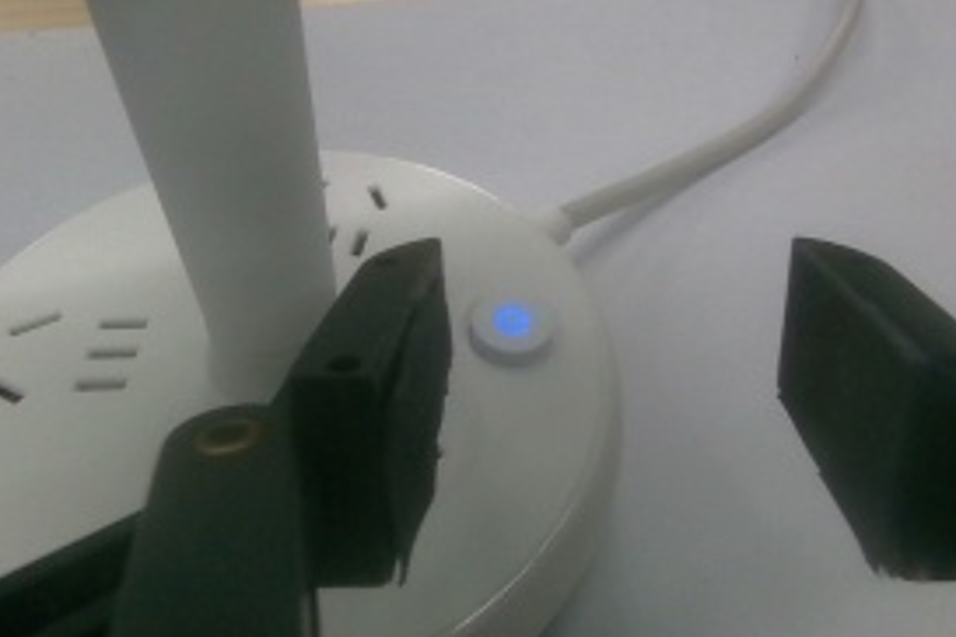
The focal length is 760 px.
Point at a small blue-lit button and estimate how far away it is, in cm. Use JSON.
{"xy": [509, 323], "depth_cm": 13.7}
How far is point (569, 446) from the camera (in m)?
0.122
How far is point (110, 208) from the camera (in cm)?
15.0
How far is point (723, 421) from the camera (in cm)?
16.2
